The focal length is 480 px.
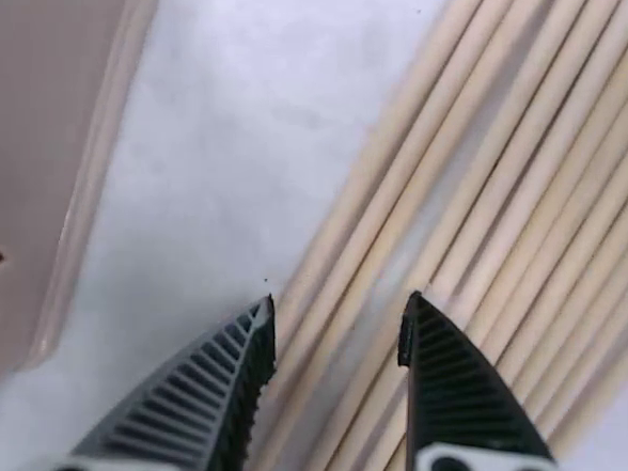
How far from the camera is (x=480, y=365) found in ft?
0.331

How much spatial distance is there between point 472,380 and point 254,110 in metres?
0.077

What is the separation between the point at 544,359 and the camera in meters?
0.136

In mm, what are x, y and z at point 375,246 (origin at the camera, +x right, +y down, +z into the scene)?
(16, 3, 129)

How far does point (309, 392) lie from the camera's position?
0.480 feet

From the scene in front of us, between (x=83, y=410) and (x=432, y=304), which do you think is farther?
(x=83, y=410)

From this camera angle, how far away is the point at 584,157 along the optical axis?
0.117m

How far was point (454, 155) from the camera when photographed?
12.2 centimetres

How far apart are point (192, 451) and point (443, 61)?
9.6cm

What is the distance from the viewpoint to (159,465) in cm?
7.8

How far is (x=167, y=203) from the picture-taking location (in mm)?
129

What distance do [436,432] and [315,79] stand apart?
7.9 centimetres

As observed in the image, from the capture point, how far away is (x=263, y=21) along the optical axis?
0.111m

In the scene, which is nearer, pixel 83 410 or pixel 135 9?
pixel 135 9

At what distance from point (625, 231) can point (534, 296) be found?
26mm

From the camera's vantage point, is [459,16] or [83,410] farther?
[83,410]

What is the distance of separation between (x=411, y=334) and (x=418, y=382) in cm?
1.7

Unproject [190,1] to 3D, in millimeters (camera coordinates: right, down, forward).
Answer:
(-28, -54, 110)

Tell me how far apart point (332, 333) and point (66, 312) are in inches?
3.13

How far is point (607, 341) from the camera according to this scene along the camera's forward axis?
0.134 meters

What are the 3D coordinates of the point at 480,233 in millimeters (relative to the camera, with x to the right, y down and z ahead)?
(42, -1, 126)
